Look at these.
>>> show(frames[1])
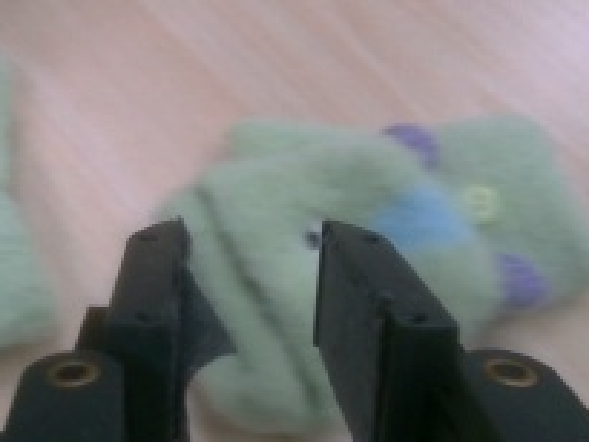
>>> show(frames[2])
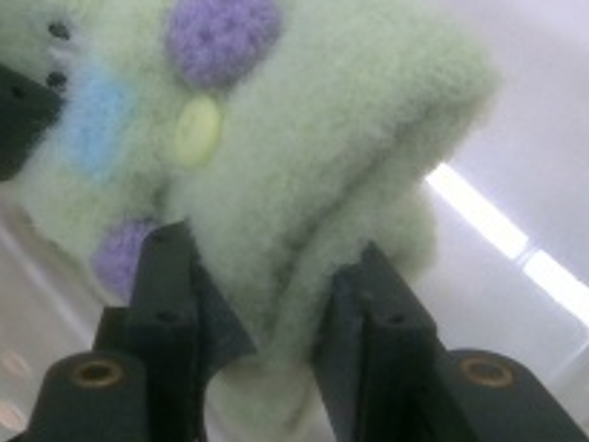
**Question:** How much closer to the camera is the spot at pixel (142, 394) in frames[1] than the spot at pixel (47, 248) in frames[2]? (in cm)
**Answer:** 10.6 cm

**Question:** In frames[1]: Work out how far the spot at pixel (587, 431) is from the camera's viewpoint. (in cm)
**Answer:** 6.4 cm

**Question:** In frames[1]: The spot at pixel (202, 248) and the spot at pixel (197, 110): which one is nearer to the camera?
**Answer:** The spot at pixel (202, 248)

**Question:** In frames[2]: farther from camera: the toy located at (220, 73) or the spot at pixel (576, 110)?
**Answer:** The spot at pixel (576, 110)

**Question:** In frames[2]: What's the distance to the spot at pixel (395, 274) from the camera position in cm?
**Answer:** 8.7 cm

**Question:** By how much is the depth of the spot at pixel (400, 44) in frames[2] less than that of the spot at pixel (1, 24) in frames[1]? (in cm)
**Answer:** 11.2 cm

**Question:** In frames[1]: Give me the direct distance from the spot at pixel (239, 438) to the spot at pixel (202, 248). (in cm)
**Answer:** 4.6 cm

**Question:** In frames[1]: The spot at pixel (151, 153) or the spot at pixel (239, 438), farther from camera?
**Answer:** The spot at pixel (151, 153)

